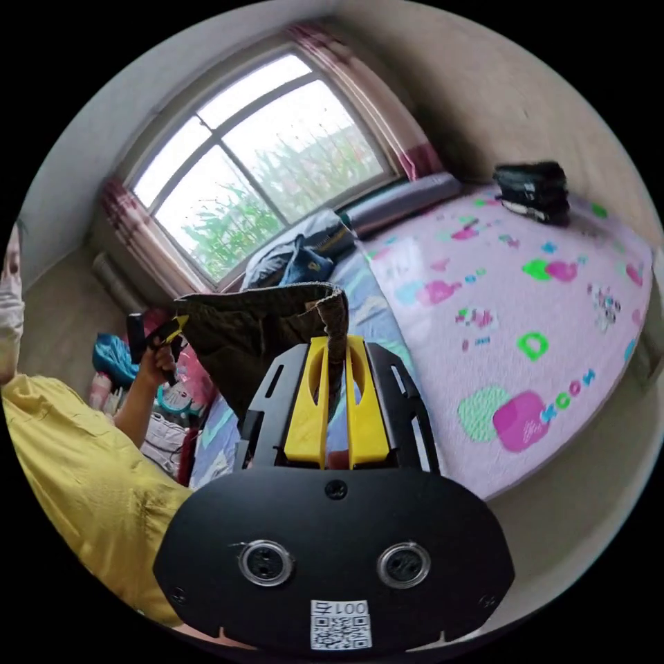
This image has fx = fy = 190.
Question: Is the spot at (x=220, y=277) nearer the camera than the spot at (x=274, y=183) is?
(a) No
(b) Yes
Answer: a

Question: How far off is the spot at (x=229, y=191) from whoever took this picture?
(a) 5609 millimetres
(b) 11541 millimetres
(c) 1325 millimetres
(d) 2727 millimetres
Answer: c

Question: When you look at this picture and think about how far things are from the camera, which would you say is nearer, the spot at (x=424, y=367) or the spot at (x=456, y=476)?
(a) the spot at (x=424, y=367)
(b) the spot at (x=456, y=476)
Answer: b

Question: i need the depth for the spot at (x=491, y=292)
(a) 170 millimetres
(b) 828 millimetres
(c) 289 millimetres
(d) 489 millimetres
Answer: d

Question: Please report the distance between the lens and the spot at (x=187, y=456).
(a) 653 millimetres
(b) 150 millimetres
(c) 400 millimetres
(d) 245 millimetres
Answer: a

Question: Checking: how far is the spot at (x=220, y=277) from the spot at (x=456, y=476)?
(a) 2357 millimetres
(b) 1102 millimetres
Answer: a

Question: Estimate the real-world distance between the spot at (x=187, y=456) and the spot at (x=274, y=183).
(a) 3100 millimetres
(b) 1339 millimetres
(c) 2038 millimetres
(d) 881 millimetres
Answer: c

